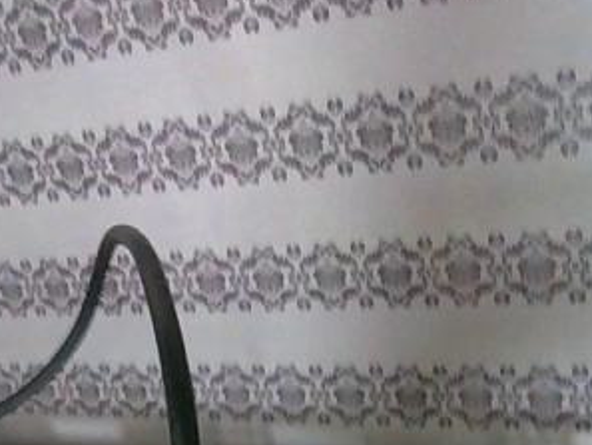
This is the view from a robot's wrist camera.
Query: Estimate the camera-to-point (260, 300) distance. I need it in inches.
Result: Around 30.4in.
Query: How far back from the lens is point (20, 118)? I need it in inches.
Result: Around 29.2in.
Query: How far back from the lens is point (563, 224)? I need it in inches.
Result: Around 26.7in.
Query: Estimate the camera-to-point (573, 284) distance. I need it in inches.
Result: Around 27.5in.
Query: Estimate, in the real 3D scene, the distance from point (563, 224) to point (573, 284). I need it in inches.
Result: Around 2.2in.
